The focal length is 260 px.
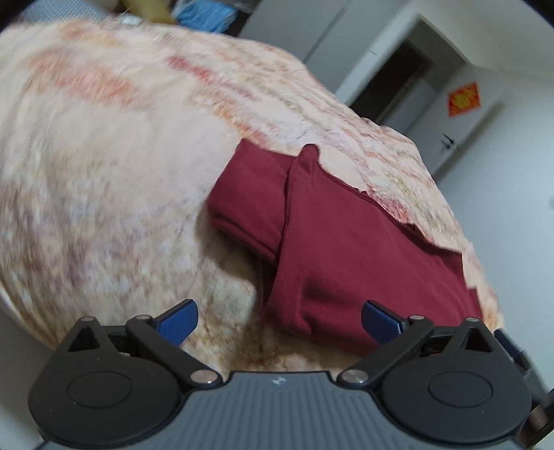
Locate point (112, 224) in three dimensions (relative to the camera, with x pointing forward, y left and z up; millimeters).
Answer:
(159, 122, 11)

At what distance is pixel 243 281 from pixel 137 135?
17.4 centimetres

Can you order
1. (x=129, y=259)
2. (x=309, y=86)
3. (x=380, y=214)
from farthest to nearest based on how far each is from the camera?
(x=309, y=86)
(x=380, y=214)
(x=129, y=259)

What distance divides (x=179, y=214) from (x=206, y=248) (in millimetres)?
35

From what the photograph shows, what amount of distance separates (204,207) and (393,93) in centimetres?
479.5

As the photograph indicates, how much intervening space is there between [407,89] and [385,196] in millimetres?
4344

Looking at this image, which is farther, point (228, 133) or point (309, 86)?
point (309, 86)

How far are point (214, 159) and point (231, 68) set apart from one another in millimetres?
558

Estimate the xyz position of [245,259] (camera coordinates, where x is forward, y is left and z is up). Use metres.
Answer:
(0.199, 0.027, -0.015)

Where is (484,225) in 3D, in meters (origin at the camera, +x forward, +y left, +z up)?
(1.693, -1.759, 0.127)

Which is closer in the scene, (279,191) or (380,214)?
(279,191)

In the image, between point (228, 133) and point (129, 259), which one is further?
point (228, 133)

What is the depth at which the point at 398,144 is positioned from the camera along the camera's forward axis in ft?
4.409

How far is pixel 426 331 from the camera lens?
0.263ft

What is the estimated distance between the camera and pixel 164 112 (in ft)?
0.838

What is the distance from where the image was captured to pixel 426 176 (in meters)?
1.068

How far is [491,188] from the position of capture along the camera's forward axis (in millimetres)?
1728

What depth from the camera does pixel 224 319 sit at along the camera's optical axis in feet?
0.571

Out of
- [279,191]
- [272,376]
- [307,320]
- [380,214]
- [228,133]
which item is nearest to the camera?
[272,376]

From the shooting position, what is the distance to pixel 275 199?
22.3 cm

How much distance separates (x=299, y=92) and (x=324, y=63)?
2.066 metres

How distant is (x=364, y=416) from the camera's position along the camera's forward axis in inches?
1.77

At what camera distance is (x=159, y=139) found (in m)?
0.219
